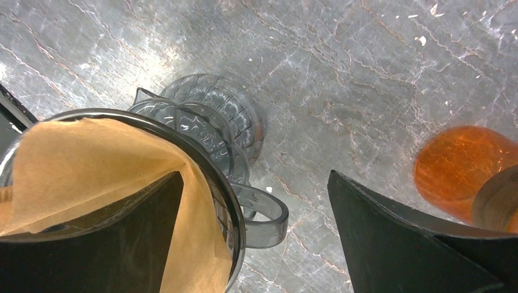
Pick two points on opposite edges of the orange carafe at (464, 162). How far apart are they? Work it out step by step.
Actual size ≈ 9.0 cm
Opposite edges: (433, 204), (491, 129)
Apparent size = √((491 − 433)² + (204 − 129)²) = 95 px
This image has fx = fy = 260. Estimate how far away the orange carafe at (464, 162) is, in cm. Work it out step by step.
Distance = focal length × actual size / apparent size = 260 × 9.0 / 95 = 24.6 cm
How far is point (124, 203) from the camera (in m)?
0.10
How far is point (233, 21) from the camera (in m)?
0.24
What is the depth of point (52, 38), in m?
0.25
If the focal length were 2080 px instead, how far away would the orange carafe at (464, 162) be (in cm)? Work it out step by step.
Distance = focal length × actual size / apparent size = 2080 × 9.0 / 95 = 197.1 cm
